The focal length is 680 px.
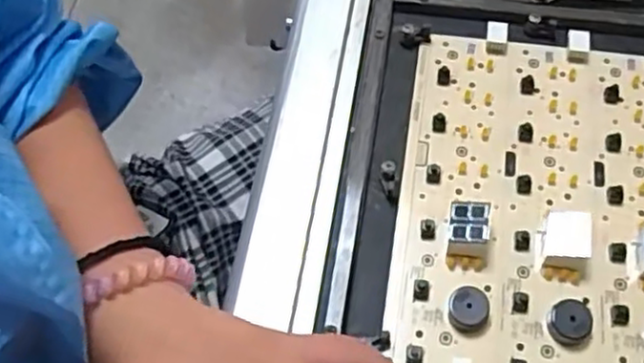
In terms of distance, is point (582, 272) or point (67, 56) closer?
point (582, 272)

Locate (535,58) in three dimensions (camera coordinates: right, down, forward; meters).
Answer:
(0.139, -0.079, 0.421)

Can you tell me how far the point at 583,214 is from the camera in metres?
0.374

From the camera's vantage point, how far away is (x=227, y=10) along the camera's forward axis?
1.438 metres

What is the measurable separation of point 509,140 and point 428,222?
0.074 metres

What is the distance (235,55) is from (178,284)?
3.518ft

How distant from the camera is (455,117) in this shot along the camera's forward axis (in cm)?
41.0

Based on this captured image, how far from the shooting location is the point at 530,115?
0.402 m

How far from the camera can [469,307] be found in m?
0.350

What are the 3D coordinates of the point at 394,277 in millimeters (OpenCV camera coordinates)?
(41, 51, 371)

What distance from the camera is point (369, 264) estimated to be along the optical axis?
1.246ft

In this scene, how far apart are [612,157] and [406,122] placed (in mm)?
125

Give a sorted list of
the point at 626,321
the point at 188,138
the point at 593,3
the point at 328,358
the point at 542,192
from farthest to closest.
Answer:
the point at 188,138 → the point at 593,3 → the point at 542,192 → the point at 626,321 → the point at 328,358

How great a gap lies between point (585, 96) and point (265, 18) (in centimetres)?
22.3

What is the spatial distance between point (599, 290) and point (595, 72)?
14.2cm

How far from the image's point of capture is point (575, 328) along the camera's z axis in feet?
1.116

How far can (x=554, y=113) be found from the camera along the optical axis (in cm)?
40.3

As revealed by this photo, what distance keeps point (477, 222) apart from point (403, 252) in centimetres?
4.6

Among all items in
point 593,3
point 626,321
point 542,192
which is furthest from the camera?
point 593,3

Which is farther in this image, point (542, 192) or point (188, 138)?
point (188, 138)

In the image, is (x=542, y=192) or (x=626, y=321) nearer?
(x=626, y=321)

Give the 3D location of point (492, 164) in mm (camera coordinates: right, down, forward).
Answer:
(102, -10, 393)

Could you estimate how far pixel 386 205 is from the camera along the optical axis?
0.390m
